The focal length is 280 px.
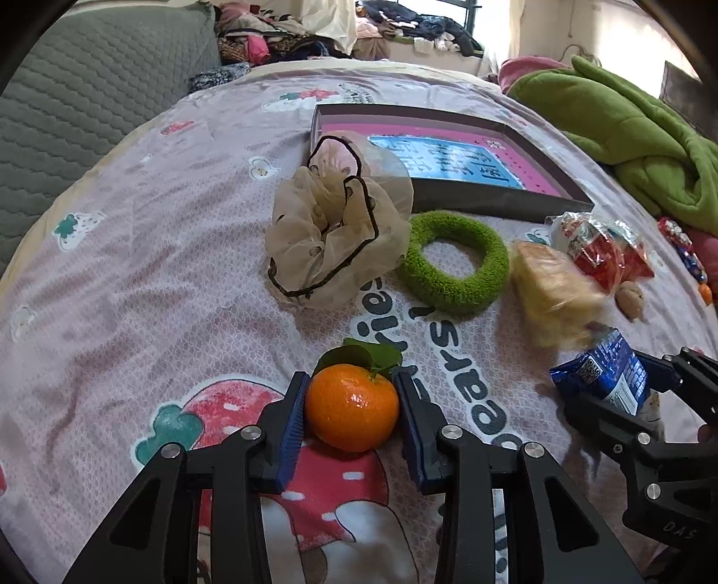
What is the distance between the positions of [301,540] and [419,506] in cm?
5.0

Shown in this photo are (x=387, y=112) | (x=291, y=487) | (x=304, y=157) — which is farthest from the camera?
(x=387, y=112)

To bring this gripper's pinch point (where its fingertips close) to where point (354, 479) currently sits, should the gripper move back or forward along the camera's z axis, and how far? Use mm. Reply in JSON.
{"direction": "back", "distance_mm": 34}

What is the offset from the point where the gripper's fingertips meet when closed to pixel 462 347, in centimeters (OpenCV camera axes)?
(5.6, -1.4, 0.6)

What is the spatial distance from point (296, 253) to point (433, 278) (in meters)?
0.073

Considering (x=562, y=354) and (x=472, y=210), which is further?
(x=472, y=210)

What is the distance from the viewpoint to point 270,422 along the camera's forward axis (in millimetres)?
81

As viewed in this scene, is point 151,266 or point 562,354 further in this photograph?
point 151,266

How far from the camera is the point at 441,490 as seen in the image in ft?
0.205

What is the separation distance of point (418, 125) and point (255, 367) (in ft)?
1.246

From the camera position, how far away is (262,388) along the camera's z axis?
118 mm

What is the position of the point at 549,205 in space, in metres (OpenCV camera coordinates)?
(0.185, -0.098, 0.202)

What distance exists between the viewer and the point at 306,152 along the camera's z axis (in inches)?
10.15

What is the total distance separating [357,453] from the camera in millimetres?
103

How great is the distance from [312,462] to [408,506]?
0.043 metres

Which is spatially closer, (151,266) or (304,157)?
(151,266)

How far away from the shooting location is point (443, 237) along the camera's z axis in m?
0.184

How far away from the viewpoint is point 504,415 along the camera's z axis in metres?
0.108

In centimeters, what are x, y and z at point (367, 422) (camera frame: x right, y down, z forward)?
(0.5, 4.0, 9.2)

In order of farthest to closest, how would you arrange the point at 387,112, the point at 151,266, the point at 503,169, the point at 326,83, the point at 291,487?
the point at 326,83 → the point at 387,112 → the point at 503,169 → the point at 151,266 → the point at 291,487

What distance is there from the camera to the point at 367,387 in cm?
9.9

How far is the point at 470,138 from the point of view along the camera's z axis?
32.4cm

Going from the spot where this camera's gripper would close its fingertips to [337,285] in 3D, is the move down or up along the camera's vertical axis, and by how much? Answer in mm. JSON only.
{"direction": "up", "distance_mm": 46}

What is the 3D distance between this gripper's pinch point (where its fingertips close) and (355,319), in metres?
0.033

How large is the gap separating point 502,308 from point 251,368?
0.141m

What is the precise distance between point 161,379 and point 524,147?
1.577 feet

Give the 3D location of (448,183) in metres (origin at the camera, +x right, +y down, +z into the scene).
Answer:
(0.071, -0.095, 0.188)
